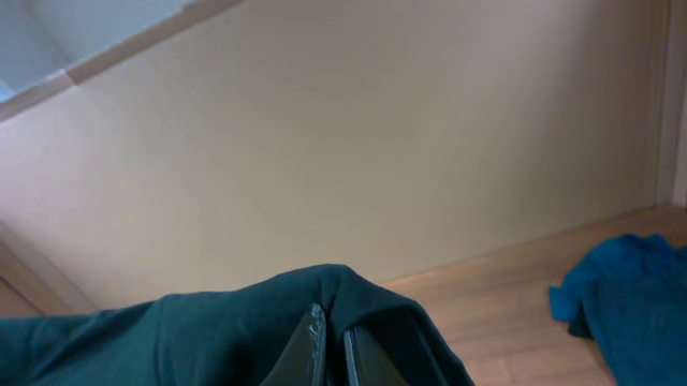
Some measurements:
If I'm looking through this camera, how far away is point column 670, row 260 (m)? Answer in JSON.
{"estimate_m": 0.654}
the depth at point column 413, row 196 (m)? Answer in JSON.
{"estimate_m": 0.811}
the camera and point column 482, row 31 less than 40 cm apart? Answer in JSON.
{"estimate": false}
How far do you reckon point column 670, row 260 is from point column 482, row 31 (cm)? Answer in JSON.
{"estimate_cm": 55.9}
